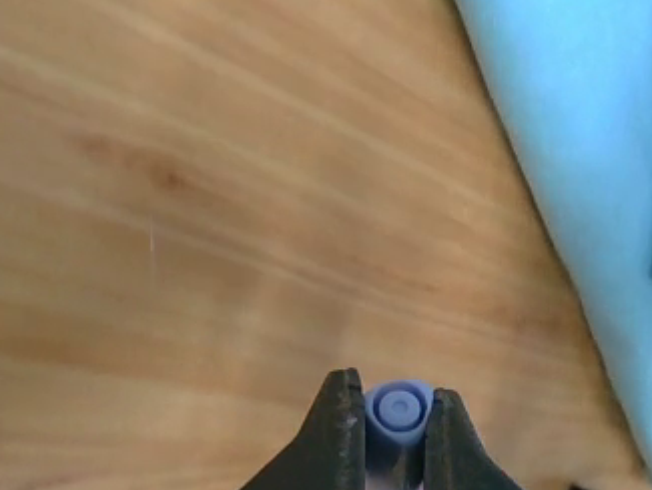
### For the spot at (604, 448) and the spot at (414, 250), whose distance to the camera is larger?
spot at (604, 448)

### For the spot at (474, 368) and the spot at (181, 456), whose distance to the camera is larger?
spot at (474, 368)

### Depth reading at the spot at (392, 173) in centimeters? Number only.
20.0

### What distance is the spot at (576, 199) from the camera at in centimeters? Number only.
21.7

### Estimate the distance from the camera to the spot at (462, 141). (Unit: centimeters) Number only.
21.4

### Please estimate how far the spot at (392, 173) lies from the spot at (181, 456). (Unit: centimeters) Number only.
8.5

